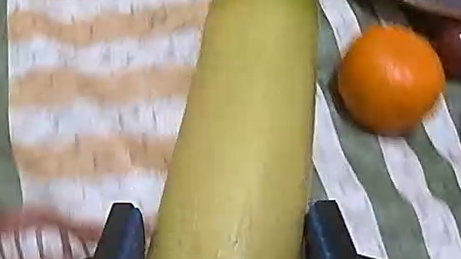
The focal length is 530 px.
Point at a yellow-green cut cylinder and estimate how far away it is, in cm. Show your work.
Location: (240, 149)
Endpoints: (176, 141), (312, 168)
Size in pixels = √((312 − 176)² + (168 − 141)²) = 139 px
Actual size ≈ 3.4 cm
Distance from the camera = focal length × actual size / size in pixels = 530 × 3.4 / 139 = 13.0 cm
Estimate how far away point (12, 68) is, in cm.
15.3
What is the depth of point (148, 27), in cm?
17.4
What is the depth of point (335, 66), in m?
0.172
